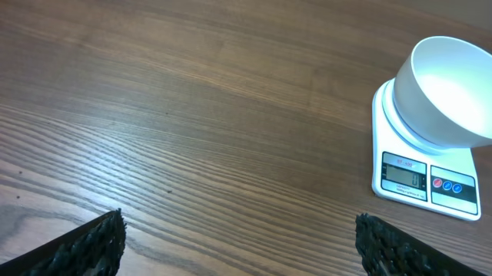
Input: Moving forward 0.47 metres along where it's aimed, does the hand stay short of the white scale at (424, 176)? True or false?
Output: False
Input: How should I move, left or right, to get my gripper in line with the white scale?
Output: Right
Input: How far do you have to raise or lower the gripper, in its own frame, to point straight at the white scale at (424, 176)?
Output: Down by 0.126 metres
